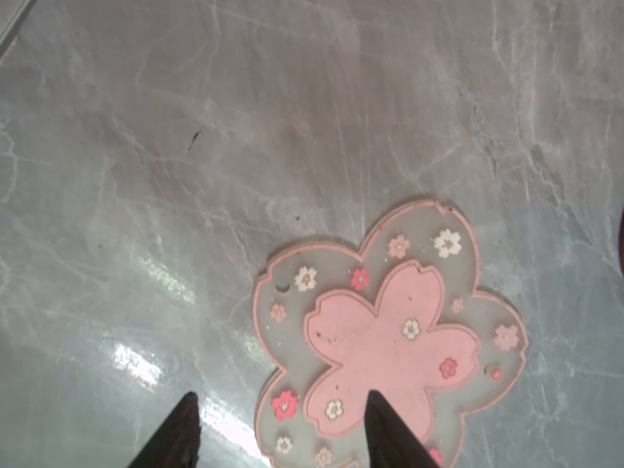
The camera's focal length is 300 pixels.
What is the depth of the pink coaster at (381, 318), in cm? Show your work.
Actual span ≈ 14.8 cm
Opposite edges: (262, 343), (526, 331)
Span in pixels = √((526 − 262)² + (343 − 331)²) = 264 px
Distance from the camera = focal length × actual span ÷ span in pixels = 300 × 14.8 ÷ 264 = 16.8 cm
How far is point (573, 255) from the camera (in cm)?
16.6
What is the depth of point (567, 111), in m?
0.154
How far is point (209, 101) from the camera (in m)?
0.133
